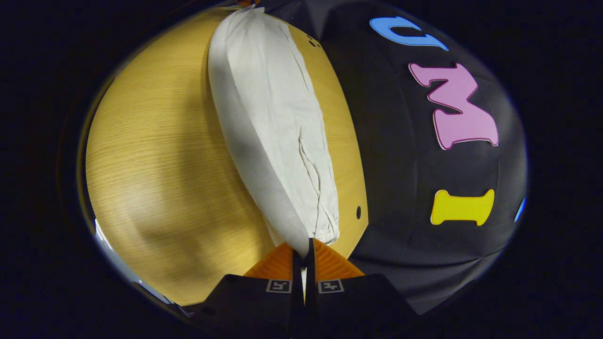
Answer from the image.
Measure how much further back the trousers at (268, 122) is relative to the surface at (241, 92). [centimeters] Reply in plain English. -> 3.8 cm, approximately.
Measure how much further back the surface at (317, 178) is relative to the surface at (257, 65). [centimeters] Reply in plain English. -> 12.6 cm, approximately.
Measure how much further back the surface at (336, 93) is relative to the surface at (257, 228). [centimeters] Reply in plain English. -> 32.4 cm, approximately.
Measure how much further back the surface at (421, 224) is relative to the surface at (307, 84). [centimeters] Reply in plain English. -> 11.9 cm, approximately.
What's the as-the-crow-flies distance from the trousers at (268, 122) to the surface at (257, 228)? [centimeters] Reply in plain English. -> Somewhere around 17.2 cm.
